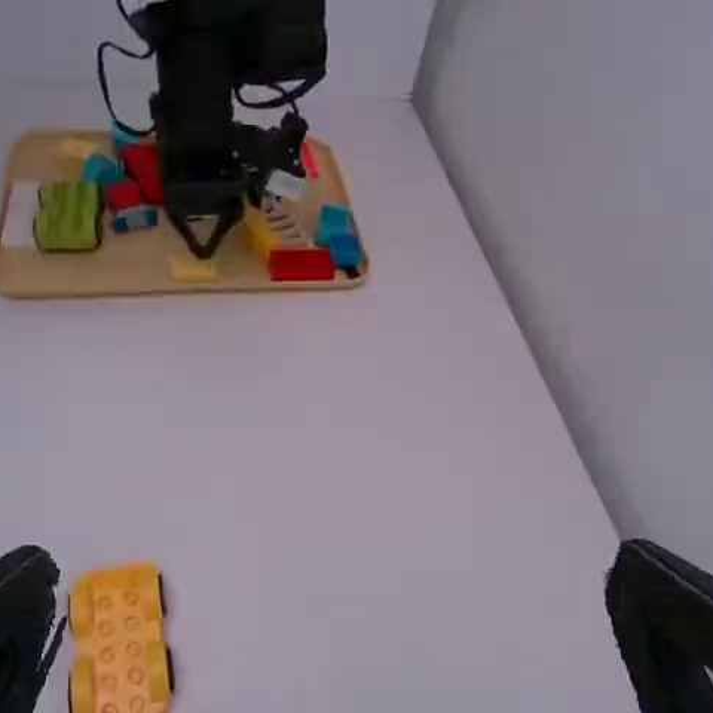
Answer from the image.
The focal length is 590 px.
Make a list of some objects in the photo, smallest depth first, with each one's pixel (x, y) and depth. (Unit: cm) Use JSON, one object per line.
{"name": "yellow toy block", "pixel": [122, 663], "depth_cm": 36.3}
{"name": "red toy block", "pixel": [285, 263], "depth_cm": 60.4}
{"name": "red toy block", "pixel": [125, 195], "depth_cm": 61.5}
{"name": "blue toy block", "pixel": [143, 216], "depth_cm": 61.7}
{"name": "blue toy block", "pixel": [345, 248], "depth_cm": 62.6}
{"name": "blue toy block", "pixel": [100, 170], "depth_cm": 63.8}
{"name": "blue toy block", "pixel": [334, 219], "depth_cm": 65.7}
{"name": "blue toy block", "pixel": [121, 138], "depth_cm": 67.8}
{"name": "yellow toy block", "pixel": [77, 149], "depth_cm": 68.3}

